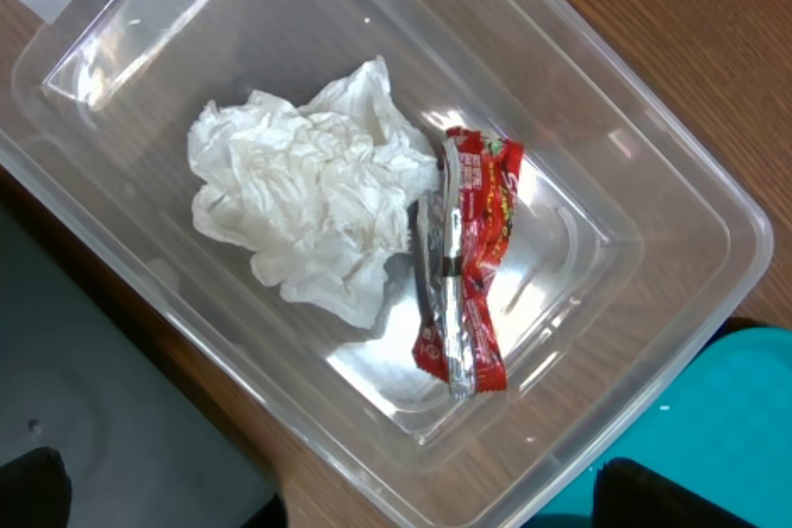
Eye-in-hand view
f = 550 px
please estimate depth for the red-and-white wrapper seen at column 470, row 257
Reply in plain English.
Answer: Its depth is about 28.1 centimeters.
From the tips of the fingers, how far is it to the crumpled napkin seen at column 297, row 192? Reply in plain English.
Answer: Approximately 18.5 centimeters.
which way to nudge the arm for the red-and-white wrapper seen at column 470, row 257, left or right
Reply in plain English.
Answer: The red-and-white wrapper seen at column 470, row 257? right.
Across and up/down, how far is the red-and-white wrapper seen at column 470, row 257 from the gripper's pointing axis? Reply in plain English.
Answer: Go 6.9 centimeters to the right and 3.9 centimeters down.
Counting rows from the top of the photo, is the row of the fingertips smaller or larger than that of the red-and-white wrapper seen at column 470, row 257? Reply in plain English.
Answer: The row number is larger for the fingertips.
